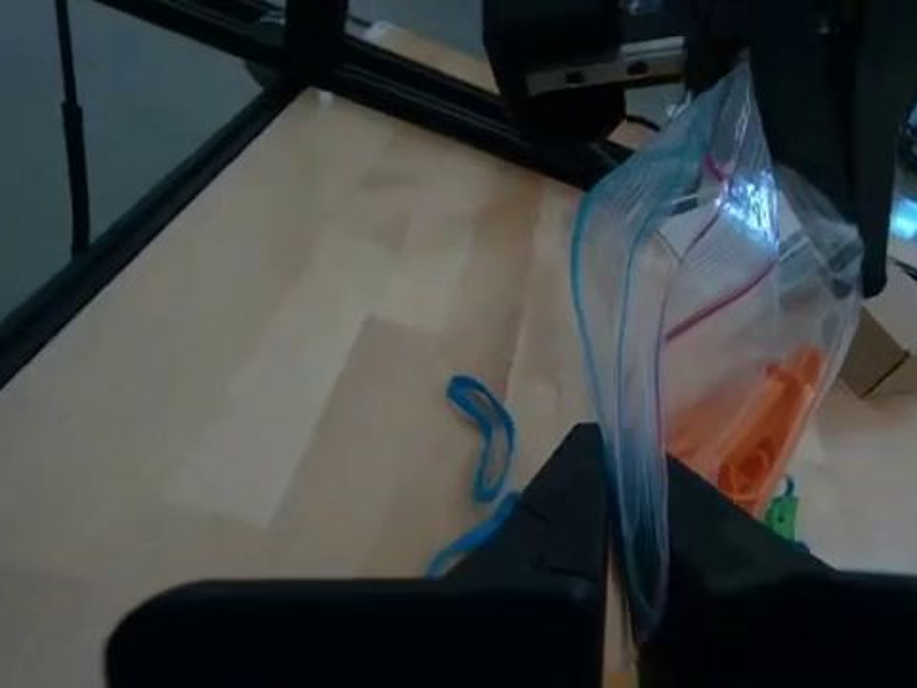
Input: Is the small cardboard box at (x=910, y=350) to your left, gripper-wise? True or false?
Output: false
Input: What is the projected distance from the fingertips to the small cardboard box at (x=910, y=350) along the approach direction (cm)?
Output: 31.4 cm
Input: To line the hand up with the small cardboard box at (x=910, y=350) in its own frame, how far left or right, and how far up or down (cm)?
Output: right: 25.1 cm, down: 10.1 cm
